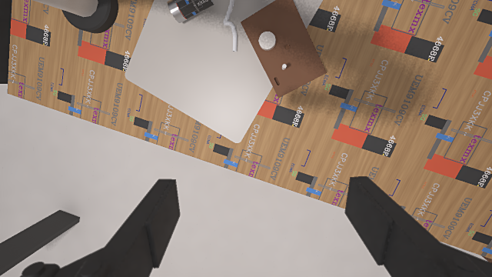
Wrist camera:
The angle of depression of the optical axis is 76°.
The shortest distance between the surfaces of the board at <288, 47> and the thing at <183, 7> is 0.05 metres.
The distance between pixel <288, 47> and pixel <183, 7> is 0.17 metres.
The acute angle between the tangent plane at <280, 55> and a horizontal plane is 0°.
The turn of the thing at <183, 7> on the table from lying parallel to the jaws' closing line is 23°.
